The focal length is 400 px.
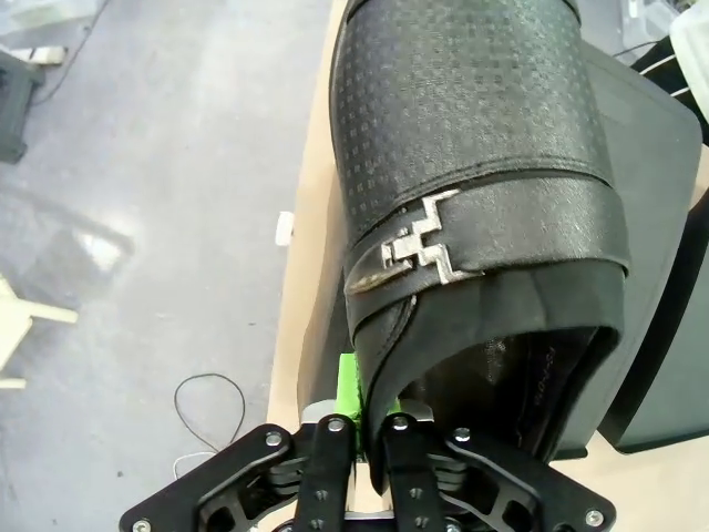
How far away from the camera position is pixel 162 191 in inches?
41.43

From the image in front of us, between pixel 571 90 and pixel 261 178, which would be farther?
pixel 261 178

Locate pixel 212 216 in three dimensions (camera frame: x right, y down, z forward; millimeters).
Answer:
(-400, -150, 1078)

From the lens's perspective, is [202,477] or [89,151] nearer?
[202,477]

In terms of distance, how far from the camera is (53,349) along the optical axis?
1030 millimetres

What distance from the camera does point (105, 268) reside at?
1.04 meters

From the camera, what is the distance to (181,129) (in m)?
1.05

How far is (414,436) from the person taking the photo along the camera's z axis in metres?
0.10

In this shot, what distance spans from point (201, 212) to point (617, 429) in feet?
3.55

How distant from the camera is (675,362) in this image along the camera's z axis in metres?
0.23

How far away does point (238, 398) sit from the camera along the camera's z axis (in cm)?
112.6

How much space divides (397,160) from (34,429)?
1610 mm

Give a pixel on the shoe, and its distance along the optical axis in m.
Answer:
(465, 166), 0.092 m

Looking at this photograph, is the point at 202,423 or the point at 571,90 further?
the point at 202,423

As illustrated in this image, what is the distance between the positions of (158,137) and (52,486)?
4.420 ft

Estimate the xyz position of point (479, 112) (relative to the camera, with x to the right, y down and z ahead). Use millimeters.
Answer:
(32, -40, 93)

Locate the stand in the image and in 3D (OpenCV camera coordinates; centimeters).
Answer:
(656, 188), at (17.7, -4.7, 18.3)

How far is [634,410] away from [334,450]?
10.96 inches

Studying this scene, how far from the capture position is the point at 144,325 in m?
1.07
